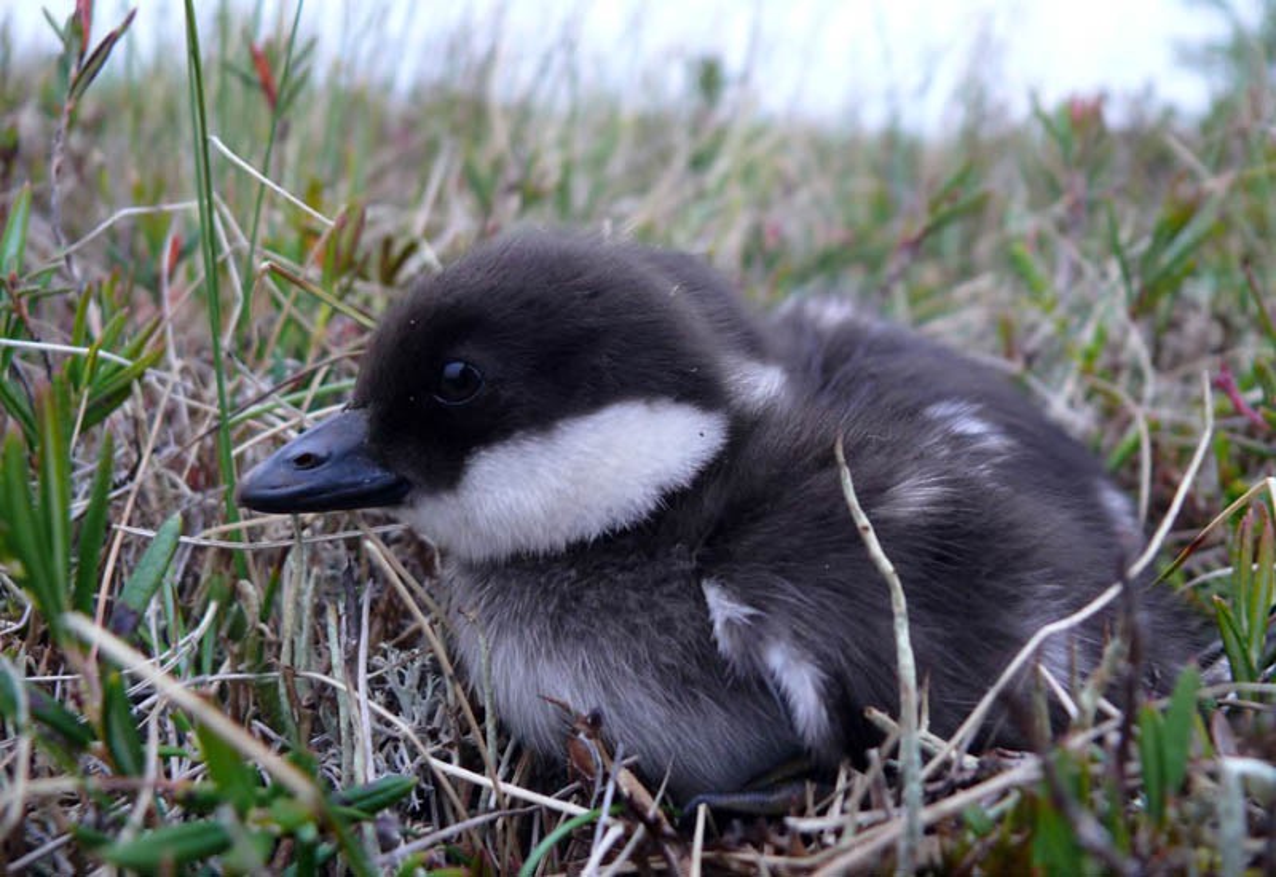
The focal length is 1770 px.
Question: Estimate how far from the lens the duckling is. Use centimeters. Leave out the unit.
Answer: 17.5

